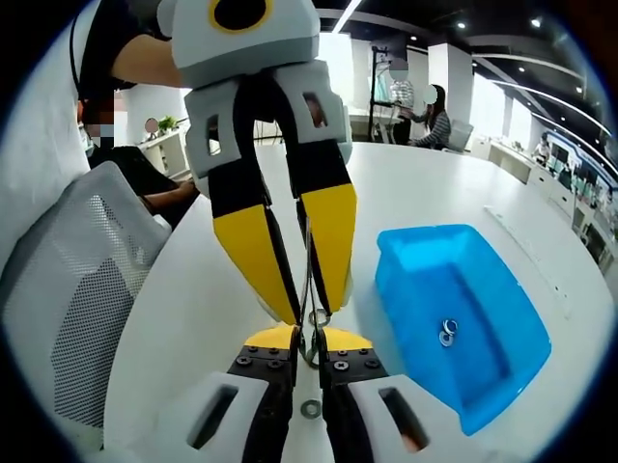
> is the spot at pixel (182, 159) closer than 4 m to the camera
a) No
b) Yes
b)
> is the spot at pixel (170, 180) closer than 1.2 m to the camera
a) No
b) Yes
b)
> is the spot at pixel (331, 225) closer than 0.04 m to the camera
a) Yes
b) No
b)
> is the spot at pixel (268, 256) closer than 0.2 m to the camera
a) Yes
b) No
a)
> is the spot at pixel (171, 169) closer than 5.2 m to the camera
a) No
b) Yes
b)
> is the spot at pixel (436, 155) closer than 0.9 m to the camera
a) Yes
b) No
a)
